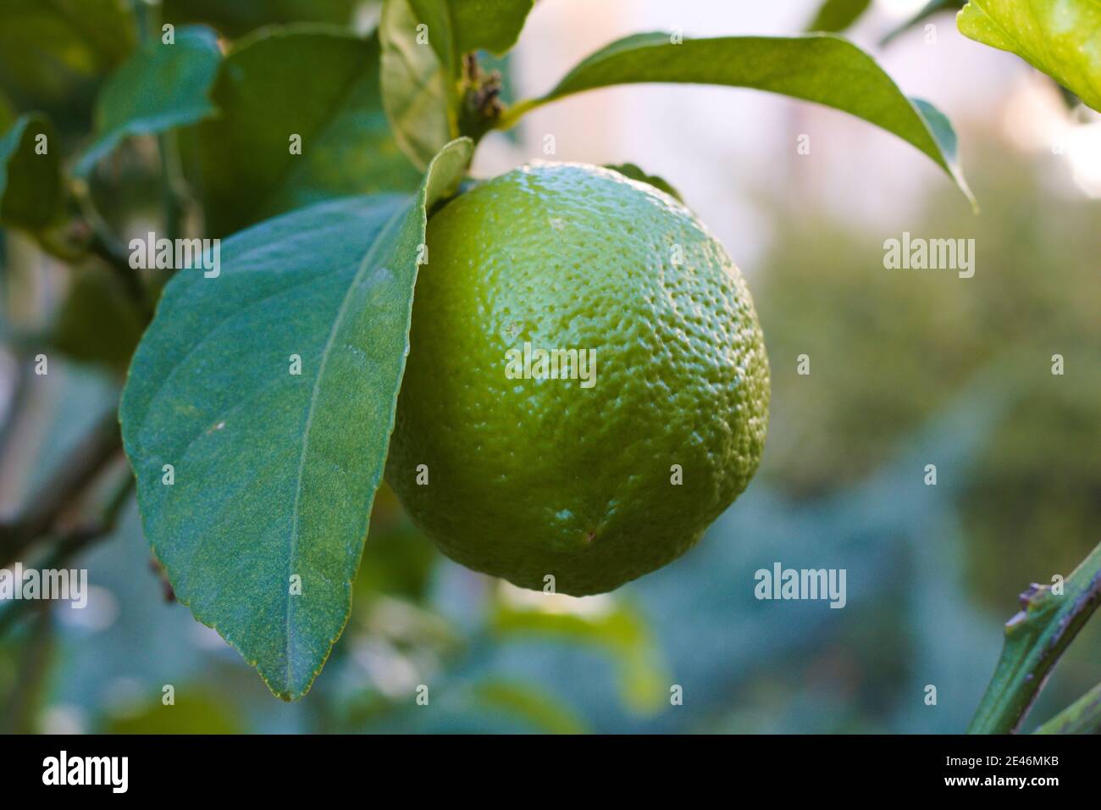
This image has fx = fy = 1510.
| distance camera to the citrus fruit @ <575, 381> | 9 inches |
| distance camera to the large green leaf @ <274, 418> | 9 inches |
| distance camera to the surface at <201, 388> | 9 inches |
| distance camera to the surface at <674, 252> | 10 inches |
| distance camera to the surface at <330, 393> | 9 inches |
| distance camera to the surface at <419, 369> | 10 inches |
